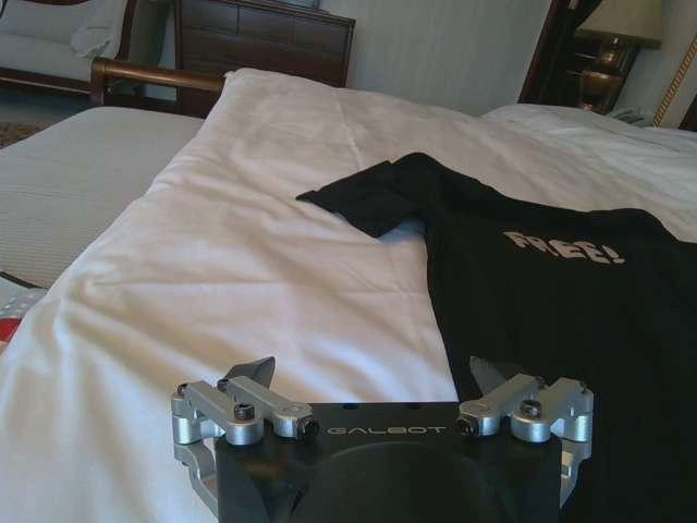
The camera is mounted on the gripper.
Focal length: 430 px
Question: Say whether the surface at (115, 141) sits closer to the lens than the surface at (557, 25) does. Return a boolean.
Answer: True

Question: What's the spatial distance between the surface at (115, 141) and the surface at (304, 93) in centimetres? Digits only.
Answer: 54.8

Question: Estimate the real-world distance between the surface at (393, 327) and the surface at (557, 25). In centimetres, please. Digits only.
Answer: 381.8

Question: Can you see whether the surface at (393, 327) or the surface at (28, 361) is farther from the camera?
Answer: surface at (393, 327)

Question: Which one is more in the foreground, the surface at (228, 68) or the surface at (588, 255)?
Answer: surface at (588, 255)

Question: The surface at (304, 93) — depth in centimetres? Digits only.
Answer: 128.1

